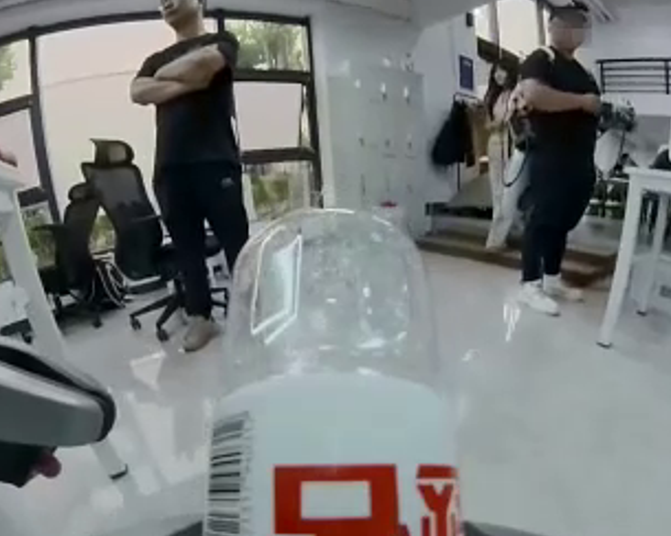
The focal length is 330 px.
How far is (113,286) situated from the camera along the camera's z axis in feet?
7.708

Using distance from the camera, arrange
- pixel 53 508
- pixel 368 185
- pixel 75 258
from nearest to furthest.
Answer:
pixel 53 508 → pixel 75 258 → pixel 368 185

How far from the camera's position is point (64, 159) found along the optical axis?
254.5 centimetres

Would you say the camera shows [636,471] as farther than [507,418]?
No

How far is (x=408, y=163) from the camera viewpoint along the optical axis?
355.4 centimetres

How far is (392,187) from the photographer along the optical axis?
11.469ft

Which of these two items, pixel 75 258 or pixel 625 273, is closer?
pixel 625 273

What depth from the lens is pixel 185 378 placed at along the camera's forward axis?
1.215 metres

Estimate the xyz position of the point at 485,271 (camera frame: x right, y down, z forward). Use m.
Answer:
(1.219, -0.009, 2.615)

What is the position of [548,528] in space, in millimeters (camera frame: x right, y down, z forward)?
(452, 509, 469)

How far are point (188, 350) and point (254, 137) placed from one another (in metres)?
2.680

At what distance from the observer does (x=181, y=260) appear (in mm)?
1460

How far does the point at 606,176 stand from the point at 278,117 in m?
7.032

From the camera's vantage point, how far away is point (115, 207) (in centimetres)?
168.0

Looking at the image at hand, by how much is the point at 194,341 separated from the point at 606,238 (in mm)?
3421

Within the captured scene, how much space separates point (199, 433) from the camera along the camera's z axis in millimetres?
876

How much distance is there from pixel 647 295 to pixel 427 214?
271.3 cm

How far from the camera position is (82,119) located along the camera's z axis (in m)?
2.591

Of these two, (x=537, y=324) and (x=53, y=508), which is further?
(x=537, y=324)

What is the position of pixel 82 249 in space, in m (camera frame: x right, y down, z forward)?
(-1.761, -0.216, 2.059)

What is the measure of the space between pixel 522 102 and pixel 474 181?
2.805 meters

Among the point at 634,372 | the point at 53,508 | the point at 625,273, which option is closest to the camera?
the point at 53,508

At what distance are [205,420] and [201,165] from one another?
958mm
